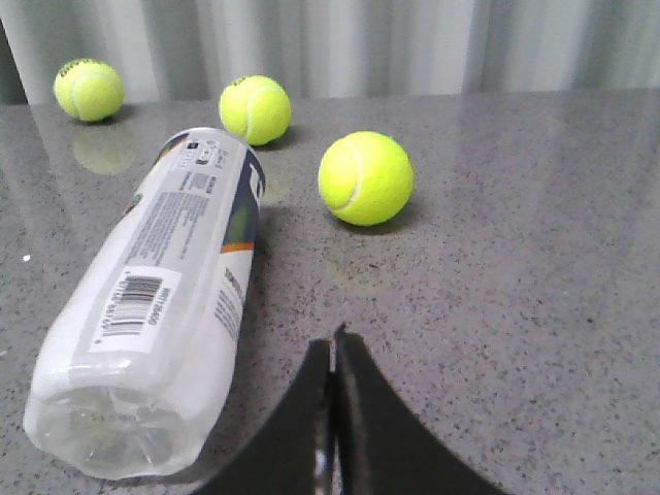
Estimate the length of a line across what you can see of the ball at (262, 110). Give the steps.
Physical size ≈ 6.7 cm
Edge pixels: (219, 110), (290, 110)
Size in the image = 290 - 219 = 71 px
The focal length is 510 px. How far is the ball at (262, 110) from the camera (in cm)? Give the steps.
Depth = focal length * physical size / size in the image = 510 * 6.7 / 71 = 48.1 cm
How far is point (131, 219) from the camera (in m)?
0.24
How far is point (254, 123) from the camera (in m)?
0.47
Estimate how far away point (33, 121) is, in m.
0.57
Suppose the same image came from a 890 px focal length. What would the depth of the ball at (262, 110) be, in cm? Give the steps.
Depth = focal length * physical size / size in the image = 890 * 6.7 / 71 = 84.0 cm
